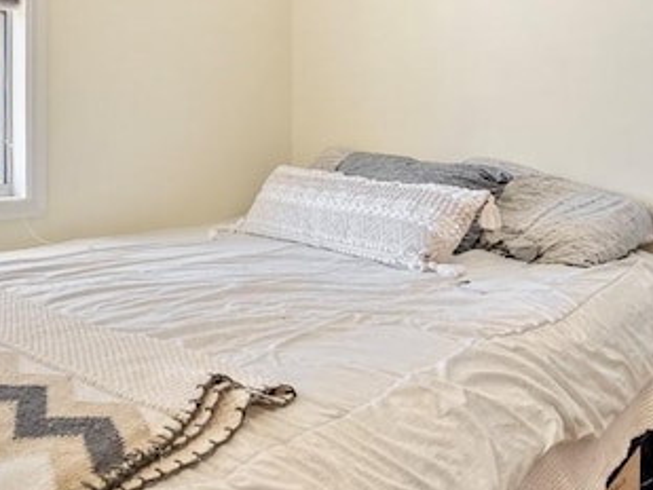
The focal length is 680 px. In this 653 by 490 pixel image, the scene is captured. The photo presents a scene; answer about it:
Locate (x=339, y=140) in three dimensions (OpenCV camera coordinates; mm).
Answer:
(49, -468, 3008)

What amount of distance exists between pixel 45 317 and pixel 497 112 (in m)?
1.82

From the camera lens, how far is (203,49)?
273 centimetres

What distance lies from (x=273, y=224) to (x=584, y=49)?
119 centimetres

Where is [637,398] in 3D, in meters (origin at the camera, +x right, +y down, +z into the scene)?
(0.70, 0.34, 1.72)

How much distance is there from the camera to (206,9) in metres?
2.71

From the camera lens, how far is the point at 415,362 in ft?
3.97

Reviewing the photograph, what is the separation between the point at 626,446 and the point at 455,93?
4.66 feet

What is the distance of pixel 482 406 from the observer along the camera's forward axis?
1.17 meters

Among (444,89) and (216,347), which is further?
(444,89)

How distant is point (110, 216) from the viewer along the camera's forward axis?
251 cm

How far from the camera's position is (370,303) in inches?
61.9

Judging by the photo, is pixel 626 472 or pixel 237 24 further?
pixel 237 24

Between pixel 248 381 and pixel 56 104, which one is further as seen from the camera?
pixel 56 104

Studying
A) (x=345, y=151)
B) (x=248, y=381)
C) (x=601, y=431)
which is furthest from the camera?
(x=345, y=151)

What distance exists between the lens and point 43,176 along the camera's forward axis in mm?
2269

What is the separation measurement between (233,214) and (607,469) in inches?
72.6

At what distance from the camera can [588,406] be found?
1.42 m

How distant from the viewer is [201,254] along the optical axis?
2.02 m

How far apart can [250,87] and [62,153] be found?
96 cm

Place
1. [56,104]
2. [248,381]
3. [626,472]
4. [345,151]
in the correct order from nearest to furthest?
1. [248,381]
2. [626,472]
3. [56,104]
4. [345,151]

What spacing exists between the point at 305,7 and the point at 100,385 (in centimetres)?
245

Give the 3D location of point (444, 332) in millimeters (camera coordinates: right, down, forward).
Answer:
(220, 162, 1372)
